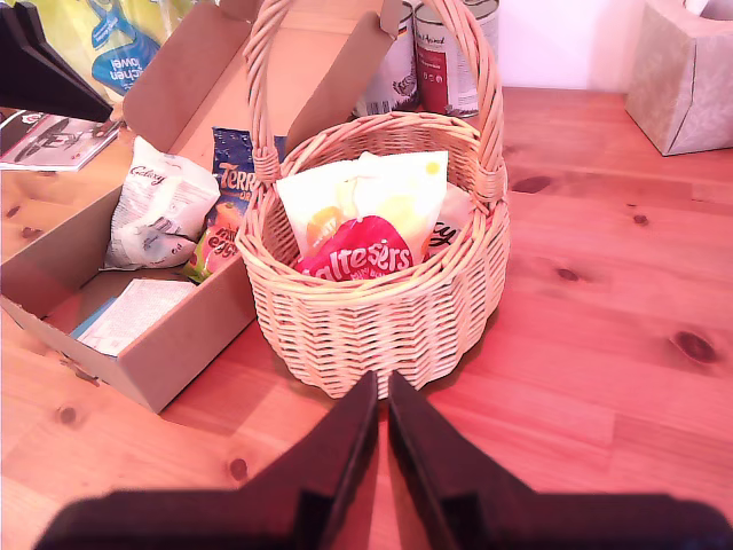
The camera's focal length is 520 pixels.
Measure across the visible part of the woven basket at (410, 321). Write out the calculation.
Actual size ≈ 17.3 cm
Edges: (253, 198), (503, 198)
Apparent size = 503 - 253 = 250 px
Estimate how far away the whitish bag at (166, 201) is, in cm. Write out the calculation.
Actual size ≈ 10.9 cm
Edges: (148, 266), (180, 157)
Apparent size = sqrt((180 - 148)^2 + (266 - 157)^2) = 114 px
Depth = focal length * actual size / apparent size = 520 * 10.9 / 114 = 49.7 cm
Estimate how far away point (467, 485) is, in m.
0.079
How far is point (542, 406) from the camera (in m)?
0.348
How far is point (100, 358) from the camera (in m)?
0.358
